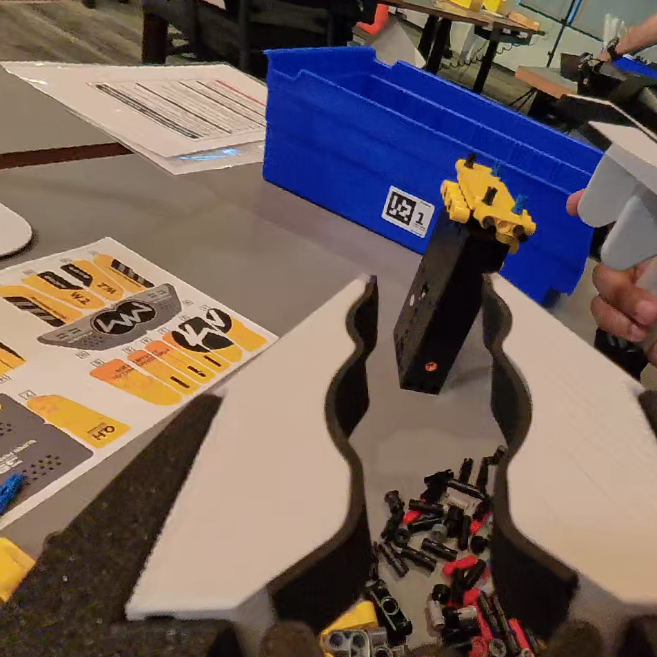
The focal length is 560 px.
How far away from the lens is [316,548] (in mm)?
70

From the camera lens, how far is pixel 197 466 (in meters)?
0.085

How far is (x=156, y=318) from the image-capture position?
0.325 metres

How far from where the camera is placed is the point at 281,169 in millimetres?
492

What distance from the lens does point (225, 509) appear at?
0.255ft

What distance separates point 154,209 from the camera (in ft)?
1.382

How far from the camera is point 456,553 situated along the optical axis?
0.236m
